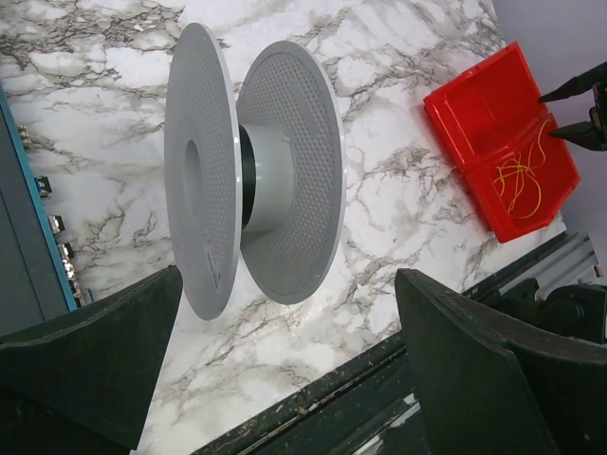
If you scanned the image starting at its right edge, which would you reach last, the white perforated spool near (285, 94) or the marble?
the marble
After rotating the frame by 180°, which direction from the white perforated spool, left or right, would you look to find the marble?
right
